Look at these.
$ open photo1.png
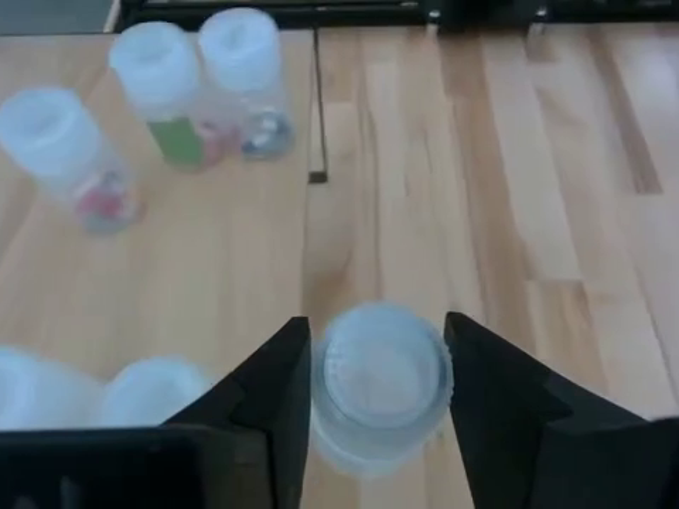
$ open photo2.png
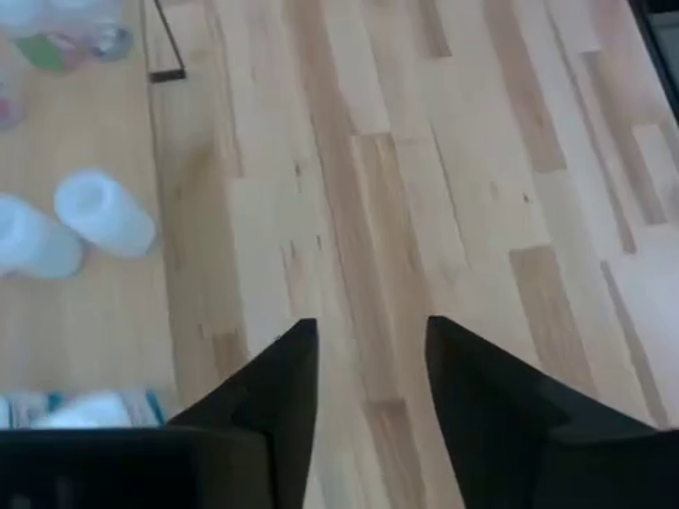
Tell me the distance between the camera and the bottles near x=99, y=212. around 24 cm
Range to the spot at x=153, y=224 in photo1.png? around 22 cm
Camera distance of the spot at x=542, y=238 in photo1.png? around 39 cm
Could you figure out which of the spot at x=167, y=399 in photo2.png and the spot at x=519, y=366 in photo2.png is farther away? the spot at x=167, y=399 in photo2.png
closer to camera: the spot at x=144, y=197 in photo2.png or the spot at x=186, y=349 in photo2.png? the spot at x=144, y=197 in photo2.png
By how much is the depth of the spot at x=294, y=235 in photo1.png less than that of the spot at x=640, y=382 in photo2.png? 21 cm
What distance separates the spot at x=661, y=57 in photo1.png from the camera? around 49 cm
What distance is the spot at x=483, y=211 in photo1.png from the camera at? around 40 cm
